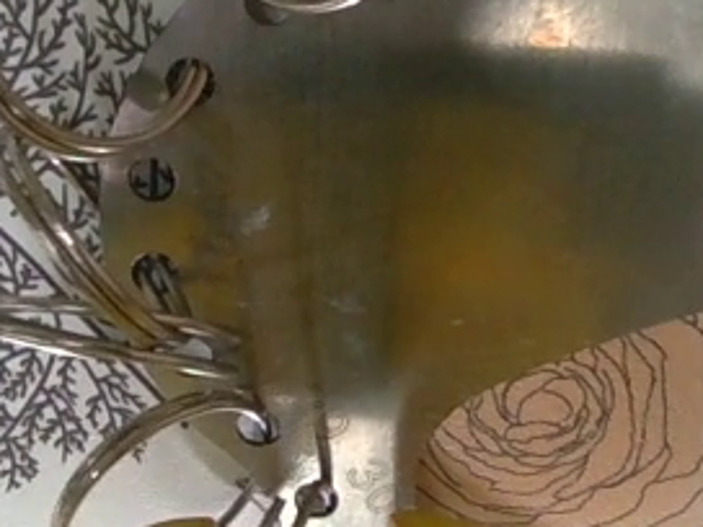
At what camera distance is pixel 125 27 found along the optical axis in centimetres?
8.5

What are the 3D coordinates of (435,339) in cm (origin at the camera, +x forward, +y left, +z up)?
(9.5, -0.8, -0.7)

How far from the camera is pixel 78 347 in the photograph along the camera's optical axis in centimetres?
9.7

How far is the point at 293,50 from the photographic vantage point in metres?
0.08

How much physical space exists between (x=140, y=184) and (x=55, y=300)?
1.4 cm

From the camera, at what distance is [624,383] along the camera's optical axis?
0.10 m

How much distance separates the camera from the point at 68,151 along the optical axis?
8.8 centimetres

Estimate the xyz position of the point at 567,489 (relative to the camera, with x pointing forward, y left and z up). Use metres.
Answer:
(0.103, -0.021, -0.022)

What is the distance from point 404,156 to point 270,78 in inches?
0.53

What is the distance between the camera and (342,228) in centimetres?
9.0

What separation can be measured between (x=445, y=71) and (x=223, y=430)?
0.136ft

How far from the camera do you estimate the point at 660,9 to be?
82mm

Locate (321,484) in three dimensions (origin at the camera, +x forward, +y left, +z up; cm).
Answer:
(10.2, 0.3, -2.2)

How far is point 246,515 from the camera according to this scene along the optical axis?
0.10 metres

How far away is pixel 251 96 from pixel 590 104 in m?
0.03

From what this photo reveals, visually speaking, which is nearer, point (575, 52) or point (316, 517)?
point (575, 52)

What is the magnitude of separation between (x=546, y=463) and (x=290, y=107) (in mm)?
44

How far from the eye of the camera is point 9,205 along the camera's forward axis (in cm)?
9.2

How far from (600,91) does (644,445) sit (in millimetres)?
36
